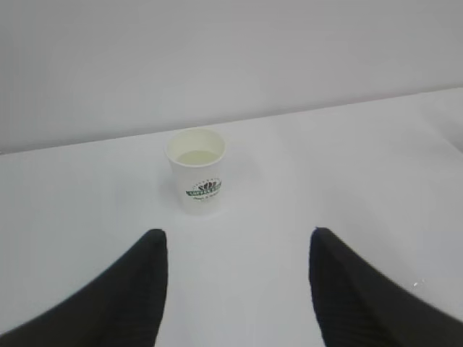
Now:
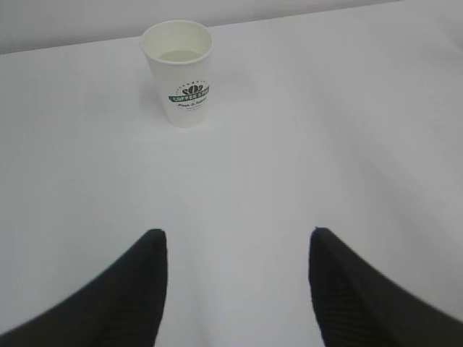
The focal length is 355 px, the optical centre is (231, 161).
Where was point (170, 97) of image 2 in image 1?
[187, 192]
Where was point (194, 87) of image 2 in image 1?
[208, 184]
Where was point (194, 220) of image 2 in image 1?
[207, 310]
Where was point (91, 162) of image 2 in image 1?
[114, 251]
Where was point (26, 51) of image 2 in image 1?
[61, 146]
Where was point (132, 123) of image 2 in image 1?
[152, 213]
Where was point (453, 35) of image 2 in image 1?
[442, 129]
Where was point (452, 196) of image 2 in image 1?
[450, 288]
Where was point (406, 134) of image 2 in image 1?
[403, 225]
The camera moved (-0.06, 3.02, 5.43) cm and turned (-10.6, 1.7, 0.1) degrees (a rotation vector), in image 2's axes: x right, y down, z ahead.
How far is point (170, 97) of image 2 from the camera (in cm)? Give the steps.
Same point in image 1: (187, 192)
Lens distortion: small
Corrected for the turn = (187, 192) rotated by (10.6, -1.7, -0.1) degrees = (176, 126)
Disparity in y = 126 - 97 = 29 px
Pixels from centre = 126 - 161 = -35 px
Depth = (focal length · move down - pixels from centre · move ahead) / disparity = (355 · 3.02 - (-35) · 5.43) / 29 = (1072.1 - (-190.05)) / 29 = 1262.15 / 29 = 43.5 cm
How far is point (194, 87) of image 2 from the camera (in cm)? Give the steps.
Same point in image 1: (208, 184)
Lens distortion: small
Corrected for the turn = (208, 184) rotated by (10.6, -1.7, -0.1) degrees = (197, 118)
Disparity in y = 118 - 87 = 31 px
Pixels from centre = 118 - 161 = -43 px
Depth = (focal length · move down - pixels from centre · move ahead) / disparity = (355 · 3.02 - (-43) · 5.43) / 31 = (1072.1 - (-233.49)) / 31 = 1305.59 / 31 = 42.1 cm
